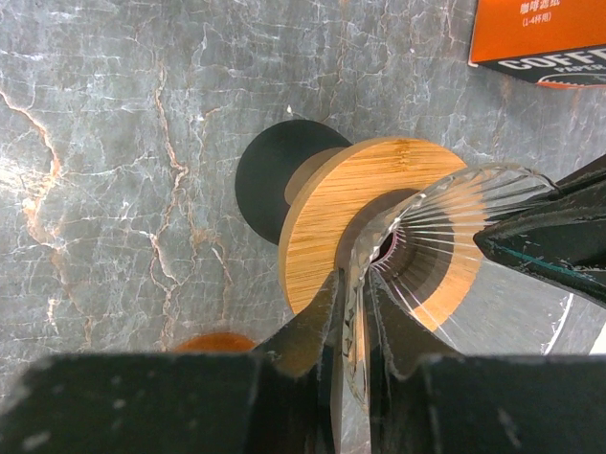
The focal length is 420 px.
How far laterally do the gripper fingers have to travel to be aligned with the orange coffee filter box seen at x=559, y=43 in m? Round it. 0.13 to the right
Is the wood-topped stand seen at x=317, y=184 positioned to the left or right of the gripper in this frame? left
What is the projected distance from the fingertips to the orange coffee filter box along the approach direction in m? Round it. 0.18
Project the fingertip-to-wood-topped stand vector onto the approach axis: how long is it in m? Round it. 0.03
